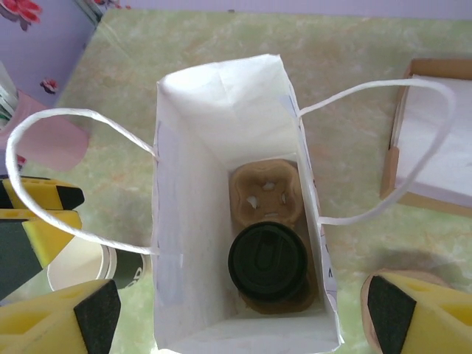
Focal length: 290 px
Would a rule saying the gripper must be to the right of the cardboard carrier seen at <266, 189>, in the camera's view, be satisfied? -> no
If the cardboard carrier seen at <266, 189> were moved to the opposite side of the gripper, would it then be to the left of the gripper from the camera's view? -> yes
